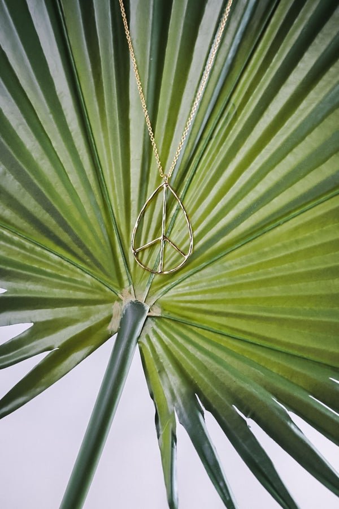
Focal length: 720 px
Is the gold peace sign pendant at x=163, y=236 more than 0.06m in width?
no
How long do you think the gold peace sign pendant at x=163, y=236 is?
0.045m
